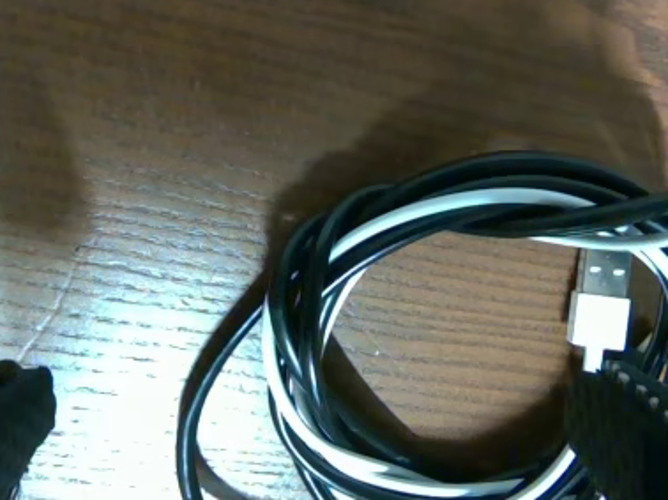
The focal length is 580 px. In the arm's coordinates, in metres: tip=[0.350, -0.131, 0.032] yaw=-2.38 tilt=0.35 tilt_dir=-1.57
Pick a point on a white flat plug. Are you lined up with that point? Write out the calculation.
White flat plug: at (603, 308)
Where the gripper would land: (278, 329)
Offset right in the picture ≈ 0.086 m
Offset up in the picture ≈ -0.006 m (as if seen from straight overhead; perspective puts the point's pixel above the landing spot)
Picture right, in the arm's axes = (cos(yaw), sin(yaw)) = (cos(-2.38), sin(-2.38)) = (-0.724, -0.690)
Picture up, in the arm's axes = (-sin(yaw), cos(yaw)) = (0.690, -0.724)
Move = offset right × picture right + offset up × picture up = 0.086 × (-0.724, -0.690) + (-0.006) × (0.690, -0.724) = (-0.066, -0.055) m
Goal = tip + move = (0.350, -0.131) + (-0.066, -0.055) = (0.284, -0.186) m
Distance to move = √((-0.066)² + (-0.055)²) = 0.086 m
Lined up (within 0.02 m)? 0.086 ≥ 0.02, so no
